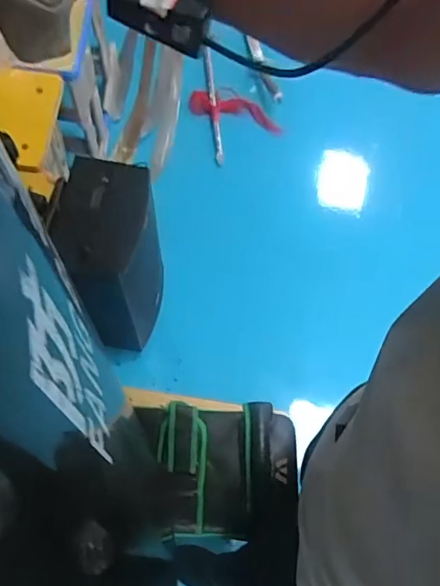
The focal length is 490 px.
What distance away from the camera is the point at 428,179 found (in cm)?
181.7

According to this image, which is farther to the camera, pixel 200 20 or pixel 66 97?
pixel 66 97

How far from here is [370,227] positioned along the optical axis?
1.97m

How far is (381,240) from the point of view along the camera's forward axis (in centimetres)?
202.5

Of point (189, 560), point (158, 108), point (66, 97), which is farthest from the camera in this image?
point (158, 108)

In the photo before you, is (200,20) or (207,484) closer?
(200,20)

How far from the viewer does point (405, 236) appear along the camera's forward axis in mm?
1927

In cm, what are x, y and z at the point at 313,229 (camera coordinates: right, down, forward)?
(33.6, -18.8, 191.8)

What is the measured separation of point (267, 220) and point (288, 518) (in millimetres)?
1250

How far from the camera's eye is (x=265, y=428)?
2.443 feet

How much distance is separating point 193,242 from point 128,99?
0.46 meters

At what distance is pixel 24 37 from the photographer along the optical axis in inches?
17.00

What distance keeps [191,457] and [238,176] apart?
1.23 metres

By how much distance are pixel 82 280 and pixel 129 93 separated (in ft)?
2.38

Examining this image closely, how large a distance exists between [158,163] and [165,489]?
134.7 cm

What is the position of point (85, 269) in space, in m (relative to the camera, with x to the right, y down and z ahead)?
(-0.312, -0.032, 1.185)

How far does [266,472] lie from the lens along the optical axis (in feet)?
2.37

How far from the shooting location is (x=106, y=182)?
110.9cm

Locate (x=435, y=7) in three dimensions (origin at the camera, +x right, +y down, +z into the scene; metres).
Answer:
(0.123, -0.153, 0.345)

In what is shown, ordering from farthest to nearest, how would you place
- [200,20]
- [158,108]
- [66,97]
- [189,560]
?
[158,108]
[66,97]
[189,560]
[200,20]

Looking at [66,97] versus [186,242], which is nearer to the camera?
[66,97]

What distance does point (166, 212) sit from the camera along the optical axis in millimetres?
1747

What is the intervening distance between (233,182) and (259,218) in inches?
5.65
